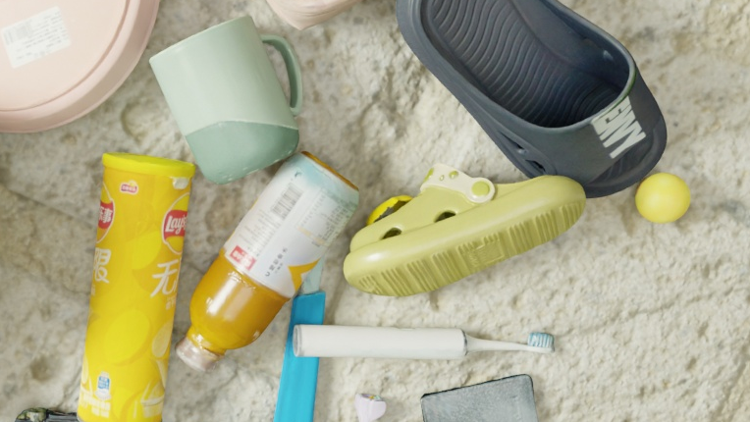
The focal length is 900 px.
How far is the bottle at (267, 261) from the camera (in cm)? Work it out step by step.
Opposite edges: (331, 168), (189, 366)
Real size ≈ 19.2 cm
Apparent size = √((331 − 189)² + (366 − 168)²) = 244 px
Depth = focal length × real size ÷ apparent size = 900 × 19.2 ÷ 244 = 70.8 cm
